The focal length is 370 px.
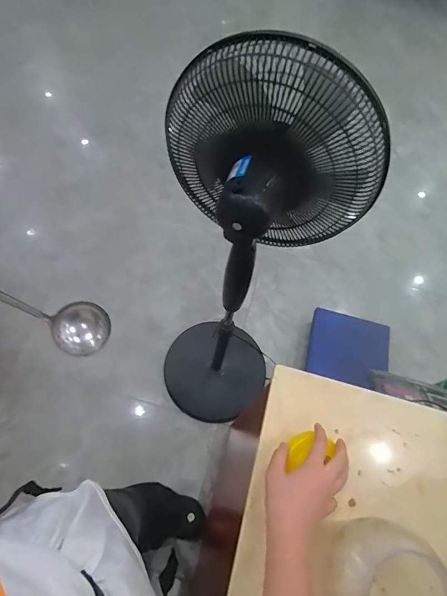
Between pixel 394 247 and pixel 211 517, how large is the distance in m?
1.273

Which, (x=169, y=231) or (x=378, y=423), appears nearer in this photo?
(x=378, y=423)

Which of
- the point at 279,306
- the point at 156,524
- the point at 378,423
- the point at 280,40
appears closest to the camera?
the point at 280,40

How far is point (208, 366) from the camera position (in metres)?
1.326

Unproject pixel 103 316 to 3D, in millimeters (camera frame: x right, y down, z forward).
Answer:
(-154, 24, 471)

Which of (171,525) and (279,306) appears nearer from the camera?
(171,525)

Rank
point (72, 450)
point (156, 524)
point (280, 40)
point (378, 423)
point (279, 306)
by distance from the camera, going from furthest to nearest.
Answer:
point (279, 306)
point (72, 450)
point (156, 524)
point (378, 423)
point (280, 40)

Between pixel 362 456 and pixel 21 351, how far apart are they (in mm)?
1266

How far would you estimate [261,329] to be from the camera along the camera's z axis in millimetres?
1461

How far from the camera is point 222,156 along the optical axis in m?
0.733

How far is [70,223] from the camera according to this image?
5.181 ft

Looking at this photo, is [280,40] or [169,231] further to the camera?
[169,231]

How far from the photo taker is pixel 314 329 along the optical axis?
1319 mm

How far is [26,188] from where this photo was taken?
5.394 feet

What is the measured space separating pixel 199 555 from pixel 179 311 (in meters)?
0.794

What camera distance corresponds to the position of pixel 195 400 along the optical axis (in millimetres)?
1292

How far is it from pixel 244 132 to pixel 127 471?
108.8cm

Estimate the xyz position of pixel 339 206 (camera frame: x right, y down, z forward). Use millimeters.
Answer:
(207, -163, 653)

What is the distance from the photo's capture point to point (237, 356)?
1.327m

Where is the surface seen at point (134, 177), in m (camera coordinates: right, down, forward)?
(-0.409, -0.552, 1.683)

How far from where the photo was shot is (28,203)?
162.5 centimetres

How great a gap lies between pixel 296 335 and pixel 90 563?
1181 mm

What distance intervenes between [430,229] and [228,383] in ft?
3.592
